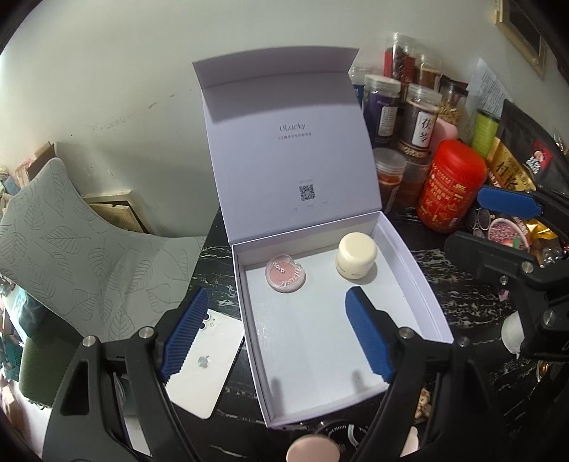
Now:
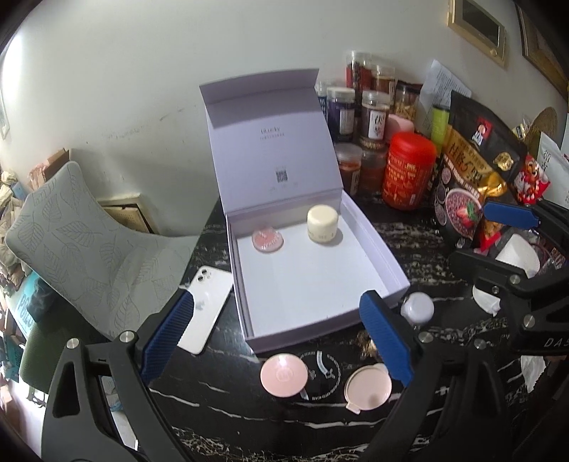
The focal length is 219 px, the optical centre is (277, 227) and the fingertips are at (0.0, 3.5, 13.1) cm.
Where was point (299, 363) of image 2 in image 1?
[329, 446]
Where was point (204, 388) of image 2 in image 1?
[217, 451]
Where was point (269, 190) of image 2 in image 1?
[289, 211]
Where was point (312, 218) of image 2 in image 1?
[345, 252]
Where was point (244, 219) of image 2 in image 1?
[255, 248]
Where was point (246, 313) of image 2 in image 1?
[262, 377]
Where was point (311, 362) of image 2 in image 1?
[341, 437]
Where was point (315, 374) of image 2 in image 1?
[345, 447]
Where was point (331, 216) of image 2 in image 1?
[370, 252]
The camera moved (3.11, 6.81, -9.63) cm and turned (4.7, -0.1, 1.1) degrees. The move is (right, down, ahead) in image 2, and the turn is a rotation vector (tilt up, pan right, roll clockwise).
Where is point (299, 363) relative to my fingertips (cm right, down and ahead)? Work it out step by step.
Match in image 1: (329, 446)
Lens distortion: too large to triangulate
Depth ≈ 19.9 cm
Right of the camera ≈ 2.3 cm
Down from the camera ≈ 14.4 cm
Offset = (right, down, depth) - fingertips = (2.3, 14.4, 19.9) - (0.0, 3.5, 13.1) = (2.3, 10.9, 6.8) cm
Is that point where the fingertips would close? no
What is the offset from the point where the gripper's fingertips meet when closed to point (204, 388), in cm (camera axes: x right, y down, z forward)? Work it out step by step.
Match in image 1: (217, 451)
Lens distortion: too large to triangulate
Depth ≈ 22.2 cm
Right of the camera ≈ -9.8 cm
Down from the camera ≈ 21.5 cm
Offset = (right, down, depth) - fingertips = (-9.8, 21.5, 22.2) - (0.0, 3.5, 13.1) = (-9.8, 18.0, 9.1) cm
Is that point where the fingertips would close? no
